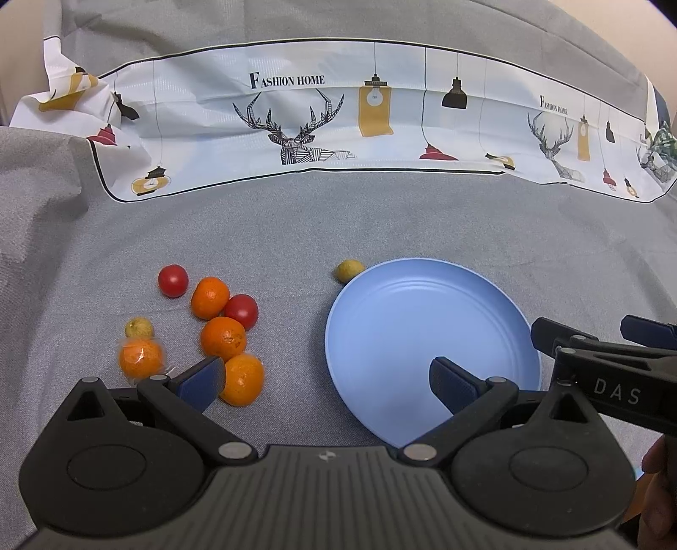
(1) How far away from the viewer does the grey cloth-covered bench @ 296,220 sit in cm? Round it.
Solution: roughly 38 centimetres
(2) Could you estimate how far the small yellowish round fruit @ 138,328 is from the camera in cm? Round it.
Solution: roughly 24 centimetres
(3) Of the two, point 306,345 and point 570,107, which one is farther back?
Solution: point 570,107
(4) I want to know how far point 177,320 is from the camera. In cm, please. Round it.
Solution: roughly 27 centimetres
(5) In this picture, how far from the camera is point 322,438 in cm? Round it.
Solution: roughly 22 centimetres
